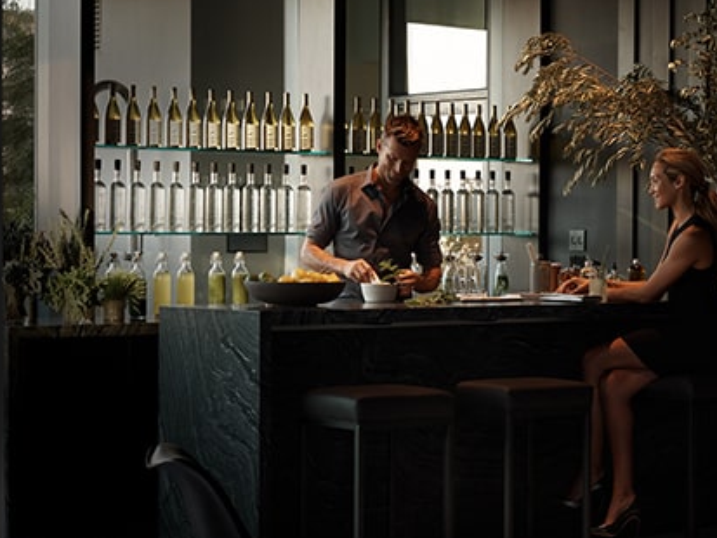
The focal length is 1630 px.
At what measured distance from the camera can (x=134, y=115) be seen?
8281 mm

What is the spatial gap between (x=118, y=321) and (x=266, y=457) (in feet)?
5.62

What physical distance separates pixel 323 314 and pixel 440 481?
40.4 inches

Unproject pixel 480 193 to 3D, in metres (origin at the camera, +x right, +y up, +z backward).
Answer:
(0.70, 0.44, -9.41)

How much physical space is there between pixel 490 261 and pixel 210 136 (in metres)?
2.00

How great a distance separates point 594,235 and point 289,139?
6.28ft

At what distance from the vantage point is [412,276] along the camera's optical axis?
22.6 feet

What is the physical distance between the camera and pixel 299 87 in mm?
8939

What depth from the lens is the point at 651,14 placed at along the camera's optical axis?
899 centimetres

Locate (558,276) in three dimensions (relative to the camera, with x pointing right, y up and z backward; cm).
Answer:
(96, -4, -782)

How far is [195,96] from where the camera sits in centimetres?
869

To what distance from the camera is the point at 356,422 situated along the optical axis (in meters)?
5.73

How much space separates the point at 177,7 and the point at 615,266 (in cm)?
277

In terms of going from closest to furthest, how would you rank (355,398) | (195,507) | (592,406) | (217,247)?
(195,507) → (355,398) → (592,406) → (217,247)

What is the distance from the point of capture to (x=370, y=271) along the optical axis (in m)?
6.64

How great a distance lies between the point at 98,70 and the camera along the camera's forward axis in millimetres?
8464

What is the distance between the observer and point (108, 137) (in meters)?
8.16

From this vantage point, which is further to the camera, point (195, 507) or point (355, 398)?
point (355, 398)

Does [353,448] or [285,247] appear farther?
[285,247]

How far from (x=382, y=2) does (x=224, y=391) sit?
413 cm

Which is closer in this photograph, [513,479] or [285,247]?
[513,479]

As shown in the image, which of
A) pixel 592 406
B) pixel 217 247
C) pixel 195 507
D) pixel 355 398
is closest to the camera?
pixel 195 507

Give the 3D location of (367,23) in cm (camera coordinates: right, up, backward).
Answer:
(5, 145, -968)
